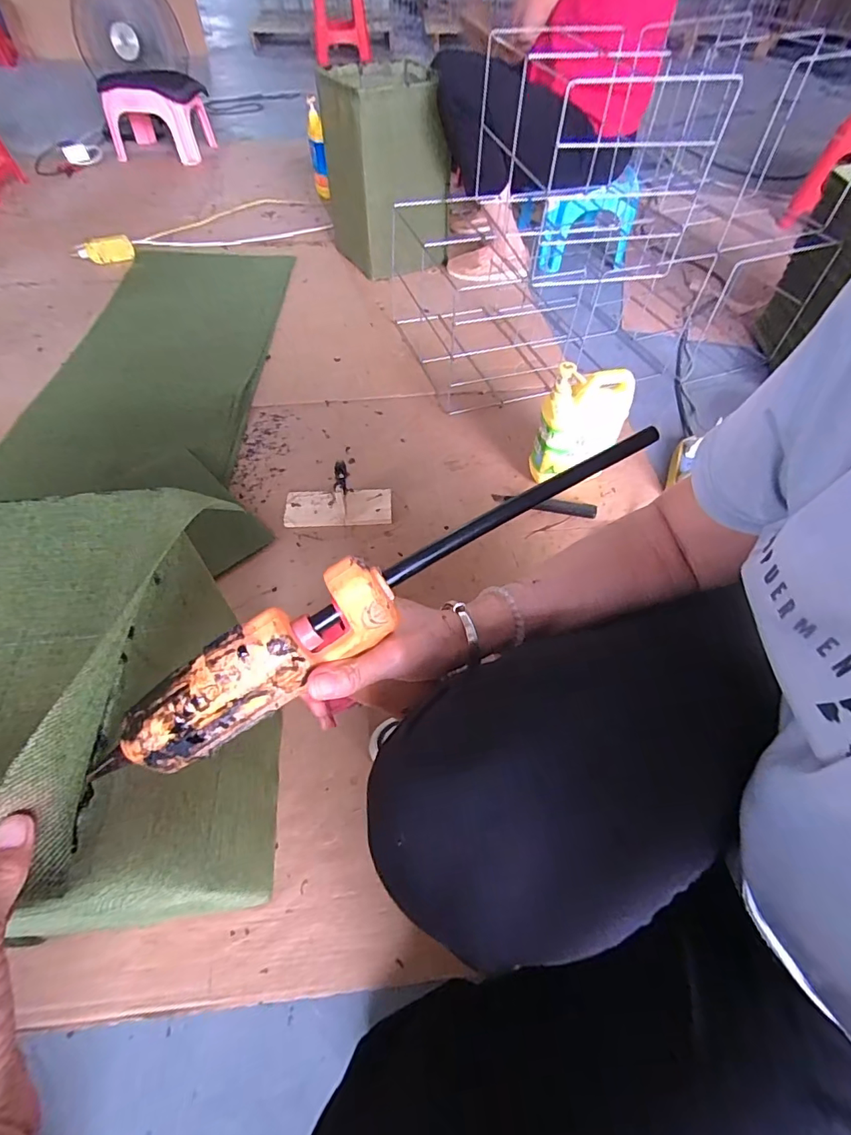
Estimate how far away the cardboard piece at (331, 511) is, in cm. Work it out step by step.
Edge pixels: (283, 511), (391, 507)
Actual size ≈ 20.3 cm
Size in pixels = √((391 − 283)² + (511 − 507)²) = 108 px
Focal length ≈ 480 px
Distance from the camera = focal length × actual size ÷ size in pixels = 480 × 20.3 ÷ 108 = 90.2 cm
